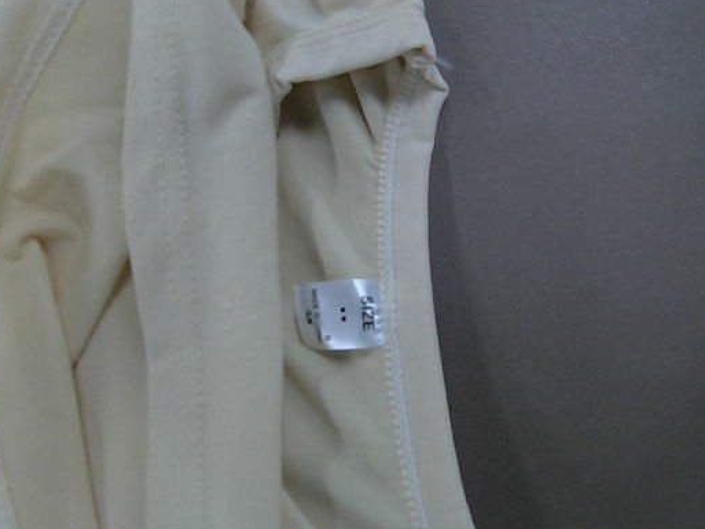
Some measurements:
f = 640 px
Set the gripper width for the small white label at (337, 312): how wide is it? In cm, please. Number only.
2.5
